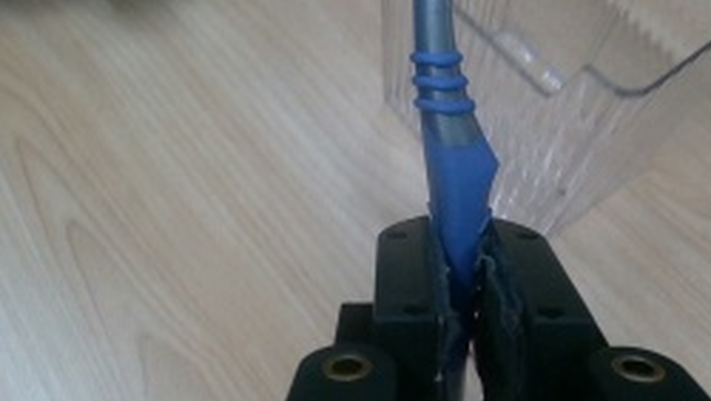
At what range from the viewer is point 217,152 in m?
0.27

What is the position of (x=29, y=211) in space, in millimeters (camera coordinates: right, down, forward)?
(-130, 5, 257)

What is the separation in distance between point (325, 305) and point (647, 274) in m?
0.13

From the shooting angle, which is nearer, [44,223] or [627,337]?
[627,337]

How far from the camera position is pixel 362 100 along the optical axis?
0.29 meters

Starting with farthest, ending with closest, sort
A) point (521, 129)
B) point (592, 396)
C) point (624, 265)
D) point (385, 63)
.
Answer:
point (385, 63), point (624, 265), point (521, 129), point (592, 396)

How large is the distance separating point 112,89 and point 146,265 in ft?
0.30

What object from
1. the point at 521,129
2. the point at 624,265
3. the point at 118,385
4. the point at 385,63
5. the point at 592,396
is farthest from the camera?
the point at 385,63

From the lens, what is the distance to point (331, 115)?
0.930 feet

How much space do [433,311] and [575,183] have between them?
0.13 m

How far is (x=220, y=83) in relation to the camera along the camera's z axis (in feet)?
0.96

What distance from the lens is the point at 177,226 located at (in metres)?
0.25

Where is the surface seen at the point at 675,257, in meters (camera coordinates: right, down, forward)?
(0.133, 0.024, 0.248)

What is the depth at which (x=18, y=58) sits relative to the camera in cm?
29.8

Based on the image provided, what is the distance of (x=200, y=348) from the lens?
0.749ft

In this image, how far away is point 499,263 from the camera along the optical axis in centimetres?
9.2

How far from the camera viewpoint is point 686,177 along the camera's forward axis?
0.27 meters

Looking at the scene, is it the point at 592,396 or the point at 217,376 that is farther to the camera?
the point at 217,376

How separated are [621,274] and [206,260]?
6.57 inches

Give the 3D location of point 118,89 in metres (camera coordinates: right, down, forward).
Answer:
(-0.106, -0.049, 0.289)

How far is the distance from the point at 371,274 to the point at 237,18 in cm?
15.1

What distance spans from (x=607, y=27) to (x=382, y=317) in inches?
8.94

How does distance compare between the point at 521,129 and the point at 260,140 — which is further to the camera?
the point at 260,140
